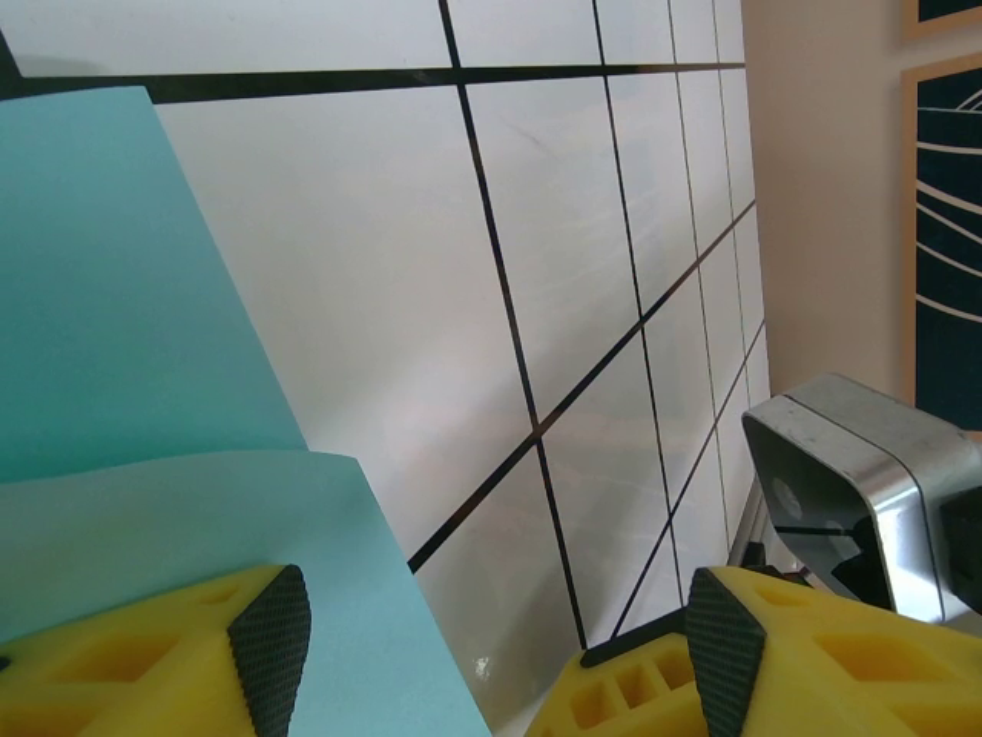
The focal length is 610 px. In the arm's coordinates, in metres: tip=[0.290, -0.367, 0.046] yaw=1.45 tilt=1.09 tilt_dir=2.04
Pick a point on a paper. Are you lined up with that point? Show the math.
Paper: pixel (123, 307)
Where the gripper would land if it went straight down: (340, 561)
Error right in the image ≈ -0.038 m
Error up in the image ≈ 0.043 m
Image right, in the arm's axes = (cos(yaw), sin(yaw)) = (cos(1.45), sin(1.45)) = (0.121, 0.993)
Image up, in the arm's axes = (-sin(yaw), cos(yaw)) = (-0.993, 0.121)
Move = error right * image right + error up * image up = -0.038 * (0.121, 0.993) + 0.043 * (-0.993, 0.121) = (-0.047, -0.033) m
New position = tip + move = (0.290, -0.367) + (-0.047, -0.033) = (0.243, -0.400) m
Length of the move = sqrt((-0.047)^2 + (-0.033)^2) = 0.057 m
Lined up (within 0.02 m)? 0.057 >= 0.02, so no
